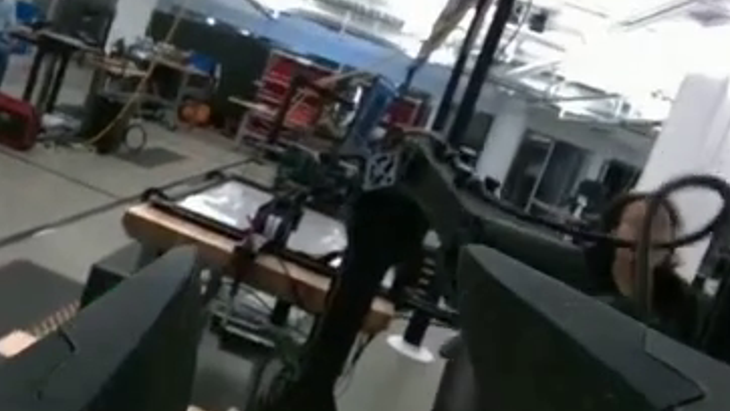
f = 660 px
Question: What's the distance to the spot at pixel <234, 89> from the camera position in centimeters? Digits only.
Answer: 552

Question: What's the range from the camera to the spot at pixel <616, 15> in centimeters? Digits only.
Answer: 506

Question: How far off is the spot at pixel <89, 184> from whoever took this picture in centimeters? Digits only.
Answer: 471

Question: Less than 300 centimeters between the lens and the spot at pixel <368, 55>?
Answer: No

